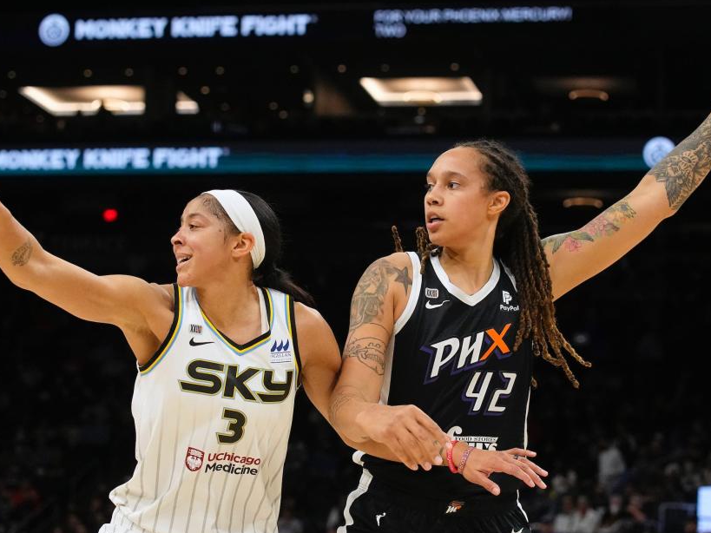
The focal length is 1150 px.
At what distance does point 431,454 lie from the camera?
130 inches

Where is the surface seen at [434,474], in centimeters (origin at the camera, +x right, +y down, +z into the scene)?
(27, 70, 388)

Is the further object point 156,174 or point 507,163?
point 156,174

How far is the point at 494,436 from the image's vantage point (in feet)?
13.0

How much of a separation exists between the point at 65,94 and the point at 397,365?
77.9 feet

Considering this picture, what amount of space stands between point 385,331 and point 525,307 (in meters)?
0.54

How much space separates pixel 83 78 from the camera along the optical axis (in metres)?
25.4

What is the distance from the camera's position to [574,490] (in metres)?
15.8

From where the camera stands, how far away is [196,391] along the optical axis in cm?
392

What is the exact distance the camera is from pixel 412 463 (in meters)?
3.36

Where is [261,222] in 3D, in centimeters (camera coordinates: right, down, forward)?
(-35, -16, 426)

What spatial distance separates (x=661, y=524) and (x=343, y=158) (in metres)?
8.18

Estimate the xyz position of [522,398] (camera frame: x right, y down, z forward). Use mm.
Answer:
(584, 461, 4043)

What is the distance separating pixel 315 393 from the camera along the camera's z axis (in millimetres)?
4161

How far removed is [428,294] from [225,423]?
0.83 metres

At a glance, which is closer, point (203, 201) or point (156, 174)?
point (203, 201)

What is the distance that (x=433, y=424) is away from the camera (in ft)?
10.9

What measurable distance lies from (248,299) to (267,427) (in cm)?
51

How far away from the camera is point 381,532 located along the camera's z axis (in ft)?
12.7

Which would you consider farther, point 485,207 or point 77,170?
point 77,170

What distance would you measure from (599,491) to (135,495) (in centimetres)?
1217
